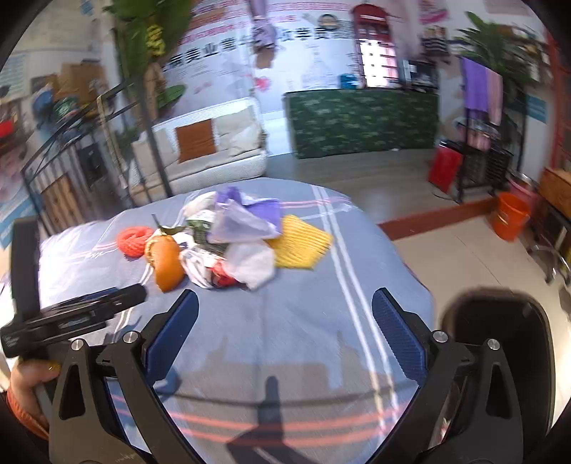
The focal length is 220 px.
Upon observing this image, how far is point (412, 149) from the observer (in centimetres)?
214.4

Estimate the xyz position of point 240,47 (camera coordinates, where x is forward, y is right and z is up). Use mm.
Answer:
(1786, -517, 2082)

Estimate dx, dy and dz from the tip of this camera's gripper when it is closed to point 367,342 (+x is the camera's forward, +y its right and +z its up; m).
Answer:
(0.037, 0.069, -0.059)

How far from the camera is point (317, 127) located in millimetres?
2044

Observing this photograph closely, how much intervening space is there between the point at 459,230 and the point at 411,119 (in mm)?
1560

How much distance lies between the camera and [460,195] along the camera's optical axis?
1.14 metres

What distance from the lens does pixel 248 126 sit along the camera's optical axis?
1.56m

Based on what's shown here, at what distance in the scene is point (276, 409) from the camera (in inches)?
5.12

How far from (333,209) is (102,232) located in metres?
0.65

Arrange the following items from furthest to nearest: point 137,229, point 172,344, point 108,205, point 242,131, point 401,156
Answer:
point 401,156 → point 242,131 → point 108,205 → point 137,229 → point 172,344

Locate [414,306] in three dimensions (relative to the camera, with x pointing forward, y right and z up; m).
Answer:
(0.186, 0.128, -0.074)

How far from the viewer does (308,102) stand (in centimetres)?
190.9

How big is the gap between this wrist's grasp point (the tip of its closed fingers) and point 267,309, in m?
0.10

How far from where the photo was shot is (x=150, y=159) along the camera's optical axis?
153.9cm

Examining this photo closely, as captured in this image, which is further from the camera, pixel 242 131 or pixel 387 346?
pixel 242 131

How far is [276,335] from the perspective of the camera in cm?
19.2

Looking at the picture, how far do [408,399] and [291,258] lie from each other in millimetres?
207

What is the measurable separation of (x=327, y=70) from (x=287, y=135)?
967 millimetres

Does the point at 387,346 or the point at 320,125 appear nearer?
the point at 387,346

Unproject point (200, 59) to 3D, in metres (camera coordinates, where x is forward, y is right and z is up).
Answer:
(1.796, -0.988, 1.980)

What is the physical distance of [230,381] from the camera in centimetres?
15.5

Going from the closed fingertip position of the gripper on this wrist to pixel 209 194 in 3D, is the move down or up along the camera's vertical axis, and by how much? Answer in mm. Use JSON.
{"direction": "up", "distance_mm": 102}

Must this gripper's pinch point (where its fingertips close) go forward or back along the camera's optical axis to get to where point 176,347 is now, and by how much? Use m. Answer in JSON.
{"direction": "back", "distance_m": 0.053}

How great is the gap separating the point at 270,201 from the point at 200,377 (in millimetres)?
295

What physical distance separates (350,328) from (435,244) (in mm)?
1227

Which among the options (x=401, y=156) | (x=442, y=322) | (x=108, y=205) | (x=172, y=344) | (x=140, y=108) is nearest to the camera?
(x=172, y=344)

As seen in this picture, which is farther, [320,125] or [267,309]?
[320,125]
